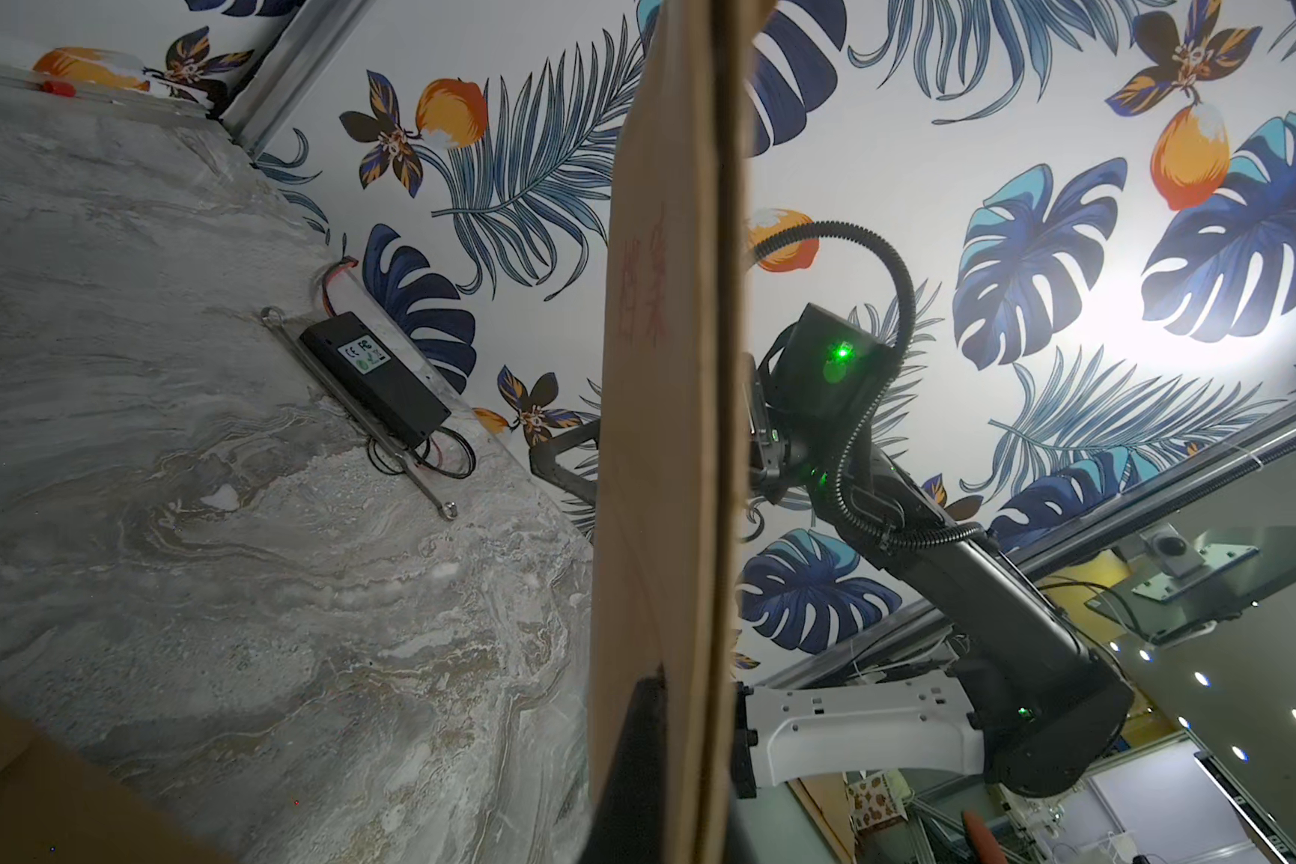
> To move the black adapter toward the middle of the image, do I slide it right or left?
right
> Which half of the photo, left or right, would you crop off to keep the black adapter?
right
